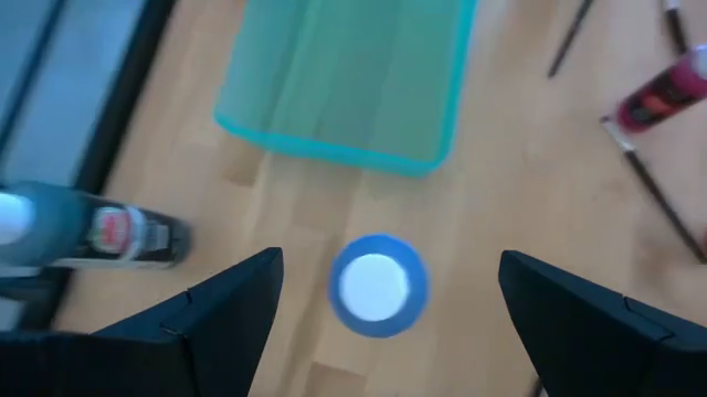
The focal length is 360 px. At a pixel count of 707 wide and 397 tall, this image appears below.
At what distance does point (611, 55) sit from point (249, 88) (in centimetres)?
34.2

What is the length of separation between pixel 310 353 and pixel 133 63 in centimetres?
32.9

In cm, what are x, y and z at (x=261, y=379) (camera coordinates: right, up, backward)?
(-8.0, -15.0, -29.9)

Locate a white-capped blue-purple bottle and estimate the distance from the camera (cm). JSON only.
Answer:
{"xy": [377, 283], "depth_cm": 14.7}

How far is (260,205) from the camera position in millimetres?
330

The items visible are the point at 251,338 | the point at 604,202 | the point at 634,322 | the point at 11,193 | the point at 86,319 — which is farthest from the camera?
the point at 86,319

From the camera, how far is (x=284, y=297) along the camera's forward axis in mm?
311

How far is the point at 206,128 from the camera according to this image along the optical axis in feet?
1.150

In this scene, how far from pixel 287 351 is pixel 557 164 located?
0.283m

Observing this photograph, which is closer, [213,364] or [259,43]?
[213,364]

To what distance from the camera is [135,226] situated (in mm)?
254

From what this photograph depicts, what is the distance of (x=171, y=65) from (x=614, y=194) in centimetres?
43.8

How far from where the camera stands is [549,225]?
0.301 meters

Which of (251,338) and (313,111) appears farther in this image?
(313,111)

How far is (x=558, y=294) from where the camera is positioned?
0.078 metres

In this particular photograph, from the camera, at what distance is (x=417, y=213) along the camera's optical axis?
12.37 inches

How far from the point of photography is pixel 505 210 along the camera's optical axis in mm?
307

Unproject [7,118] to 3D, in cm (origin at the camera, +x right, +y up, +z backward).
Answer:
(-135.7, 32.5, -137.7)
